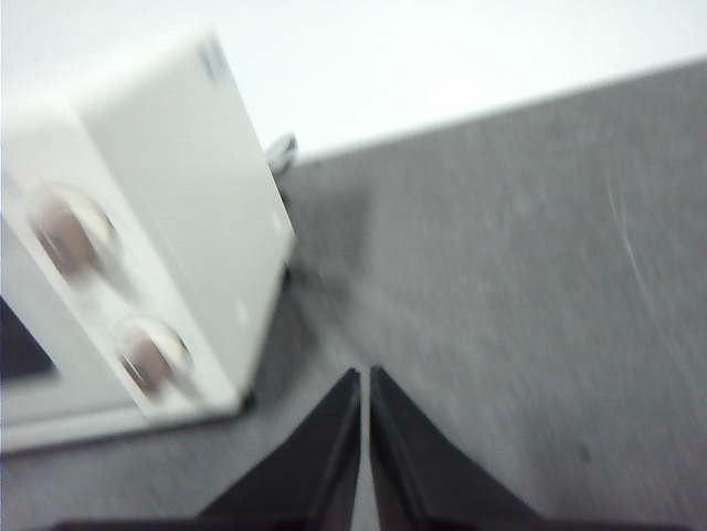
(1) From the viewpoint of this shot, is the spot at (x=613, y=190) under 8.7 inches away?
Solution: no
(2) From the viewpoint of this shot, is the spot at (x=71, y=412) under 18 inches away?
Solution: yes
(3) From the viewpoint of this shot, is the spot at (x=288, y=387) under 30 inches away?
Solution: yes
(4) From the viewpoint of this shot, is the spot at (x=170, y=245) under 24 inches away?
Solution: yes
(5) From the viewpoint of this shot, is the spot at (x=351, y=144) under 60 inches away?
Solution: yes
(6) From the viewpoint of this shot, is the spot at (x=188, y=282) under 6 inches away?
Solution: no
